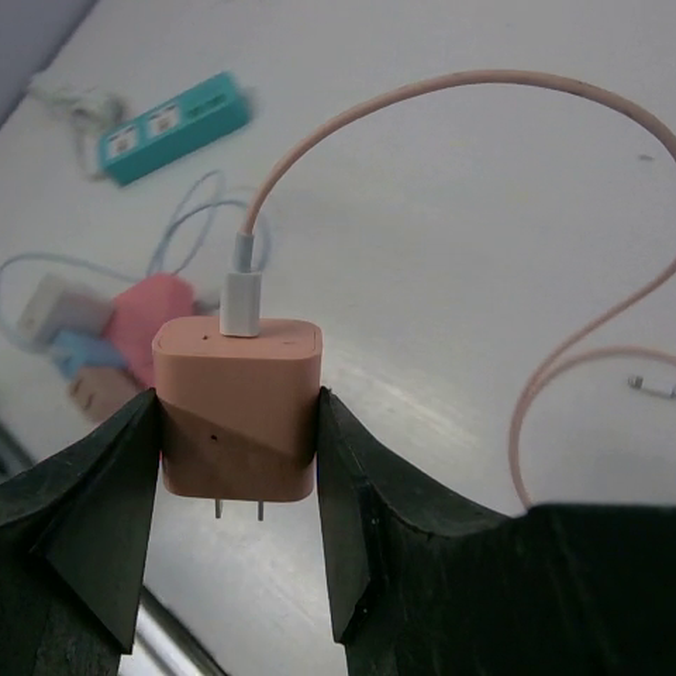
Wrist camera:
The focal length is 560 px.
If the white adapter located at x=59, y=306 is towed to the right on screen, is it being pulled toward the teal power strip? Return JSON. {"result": "yes"}
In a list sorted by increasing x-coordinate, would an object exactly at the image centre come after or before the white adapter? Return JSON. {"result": "after"}
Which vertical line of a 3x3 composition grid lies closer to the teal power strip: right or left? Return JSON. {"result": "left"}
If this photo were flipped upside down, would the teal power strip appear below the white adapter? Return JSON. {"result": "yes"}
